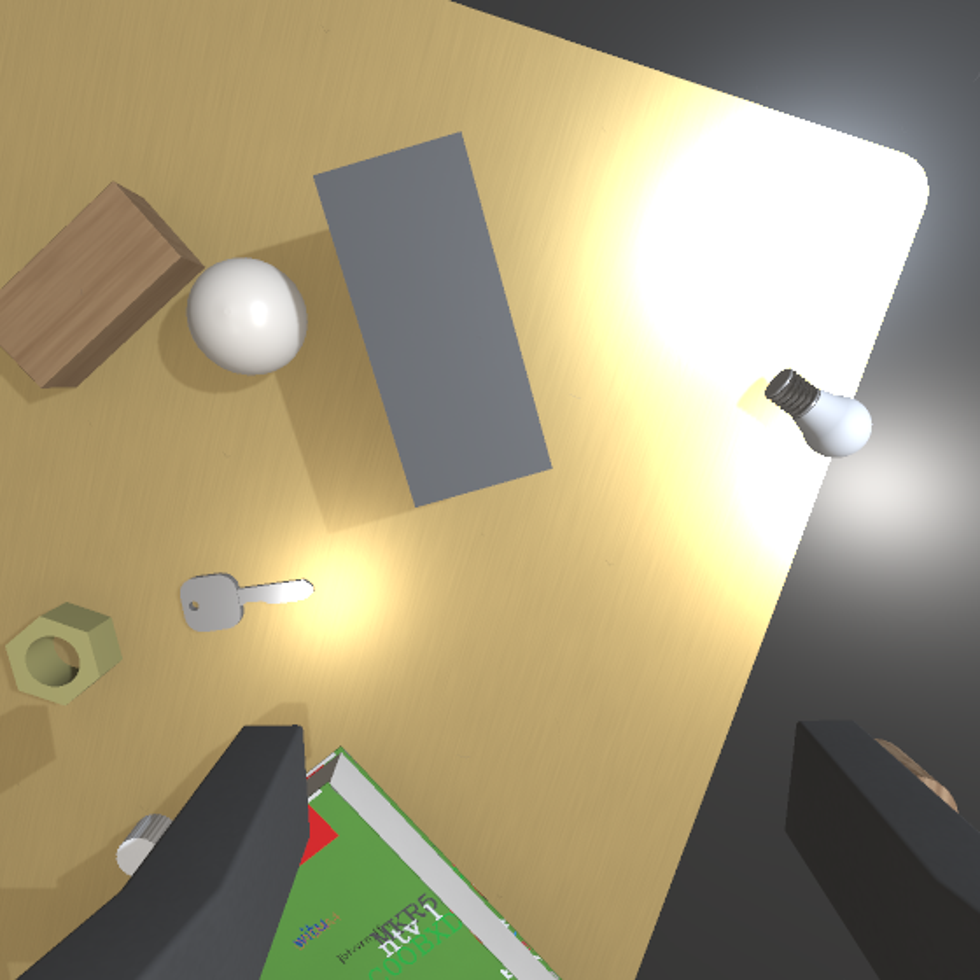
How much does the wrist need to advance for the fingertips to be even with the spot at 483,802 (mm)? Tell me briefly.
It's 165 mm.

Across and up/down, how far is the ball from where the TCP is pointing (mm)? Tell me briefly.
85 mm left and 72 mm up should do it.

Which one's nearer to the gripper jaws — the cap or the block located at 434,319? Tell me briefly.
The nearer one: the block.

